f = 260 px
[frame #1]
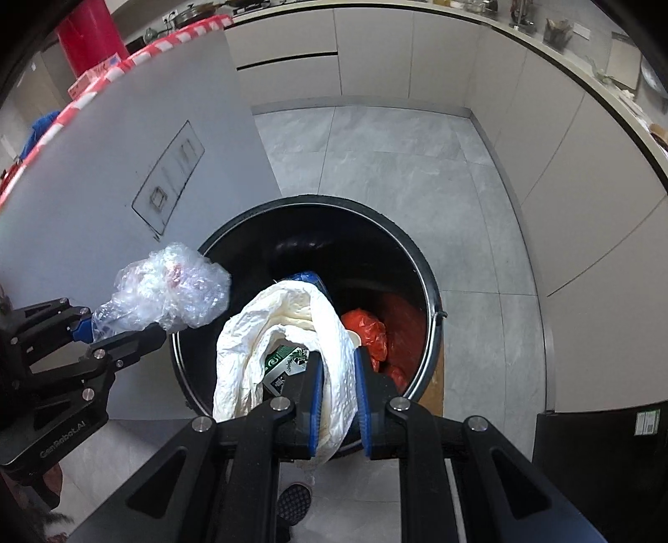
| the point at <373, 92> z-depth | 128.6 cm |
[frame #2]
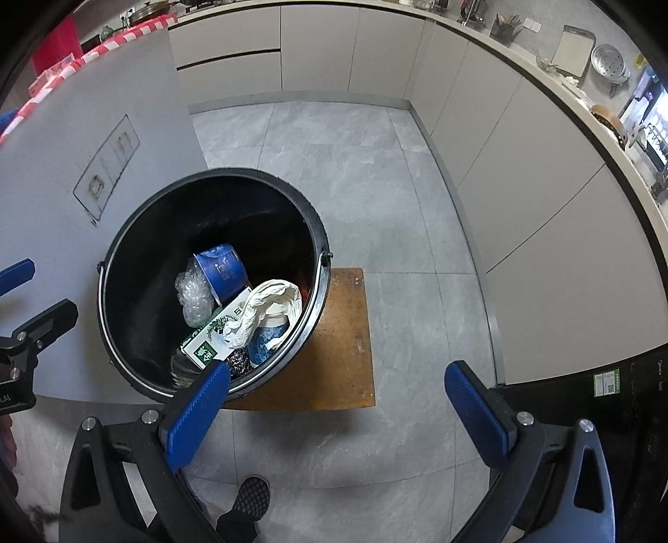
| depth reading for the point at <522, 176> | 61.8 cm |
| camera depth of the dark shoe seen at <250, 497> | 56.7 cm |
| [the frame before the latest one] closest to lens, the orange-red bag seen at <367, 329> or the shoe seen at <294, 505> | the orange-red bag |
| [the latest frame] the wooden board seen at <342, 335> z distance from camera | 43.2 cm |
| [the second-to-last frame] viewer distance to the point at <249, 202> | 57.8 cm |
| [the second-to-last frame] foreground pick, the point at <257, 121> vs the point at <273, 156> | the point at <273, 156> |
